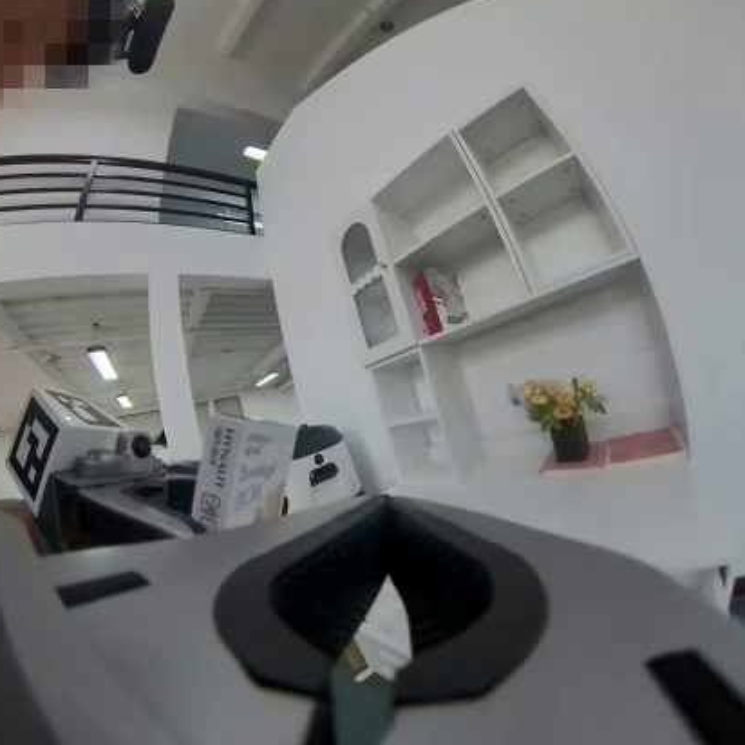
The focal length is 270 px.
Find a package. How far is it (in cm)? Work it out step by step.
Position in the image: (438, 297)
Edges: (427, 268), (449, 326)
Span in pixels = sqrt((449 - 427)^2 + (326 - 268)^2) = 62 px
Physical span: about 22.9 cm
Distance from the camera = focal length * physical span / span in pixels = 270 * 22.9 / 62 = 99.7 cm
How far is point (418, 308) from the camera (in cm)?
100.8
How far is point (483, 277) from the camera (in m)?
1.006
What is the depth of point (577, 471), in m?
0.662
